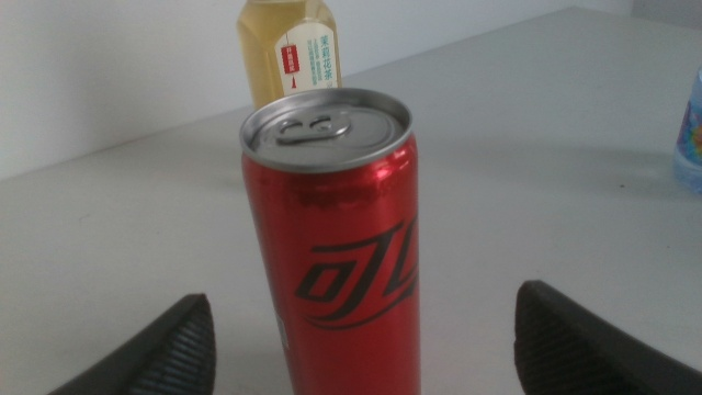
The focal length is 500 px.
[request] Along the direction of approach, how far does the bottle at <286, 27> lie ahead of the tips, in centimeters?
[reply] Roughly 24.0 cm
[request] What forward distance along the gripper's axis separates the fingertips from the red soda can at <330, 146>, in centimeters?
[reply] Roughly 4.2 cm
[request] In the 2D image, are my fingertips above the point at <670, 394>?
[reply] Yes
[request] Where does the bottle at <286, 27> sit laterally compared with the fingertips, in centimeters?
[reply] Left: 4.5 cm
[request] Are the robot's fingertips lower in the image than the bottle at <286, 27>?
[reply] Yes
